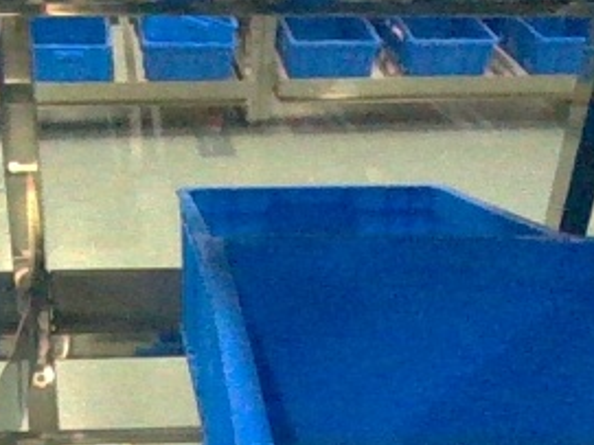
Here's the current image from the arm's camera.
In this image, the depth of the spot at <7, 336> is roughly 100.1 cm.
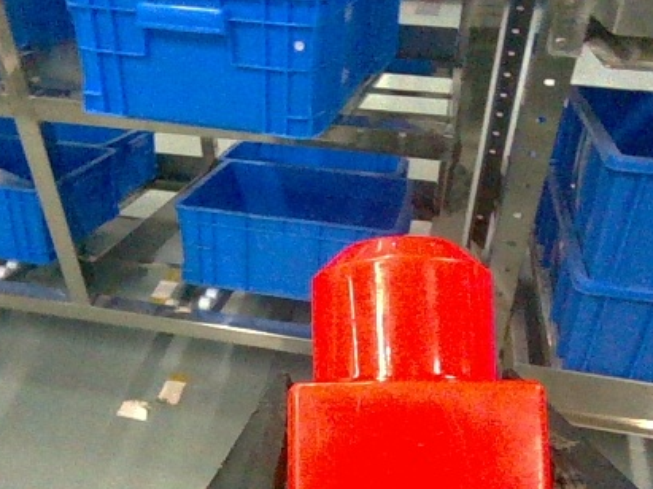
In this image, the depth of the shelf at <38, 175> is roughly 102.8 cm.
